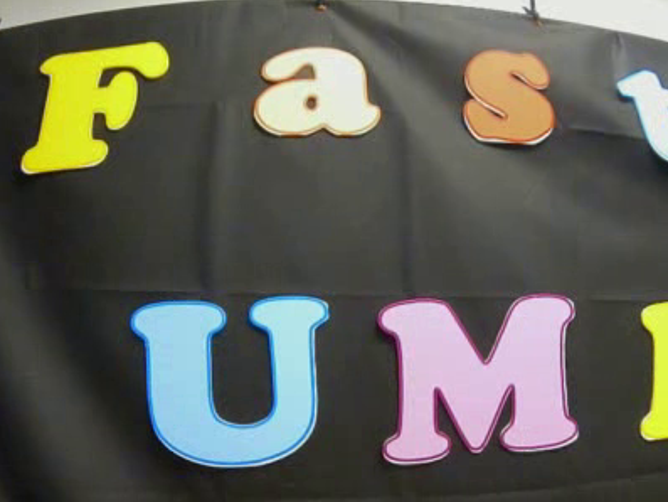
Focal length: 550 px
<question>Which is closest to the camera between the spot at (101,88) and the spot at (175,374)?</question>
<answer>the spot at (175,374)</answer>
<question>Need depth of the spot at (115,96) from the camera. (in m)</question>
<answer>~0.986 m</answer>
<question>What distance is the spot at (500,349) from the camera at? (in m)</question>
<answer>~0.888 m</answer>
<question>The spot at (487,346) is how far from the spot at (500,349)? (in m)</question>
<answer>~0.025 m</answer>
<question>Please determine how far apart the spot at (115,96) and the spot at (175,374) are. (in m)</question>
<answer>~0.631 m</answer>
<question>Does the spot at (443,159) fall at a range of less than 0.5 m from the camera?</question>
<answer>no</answer>
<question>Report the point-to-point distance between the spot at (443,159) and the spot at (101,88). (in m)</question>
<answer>~0.698 m</answer>
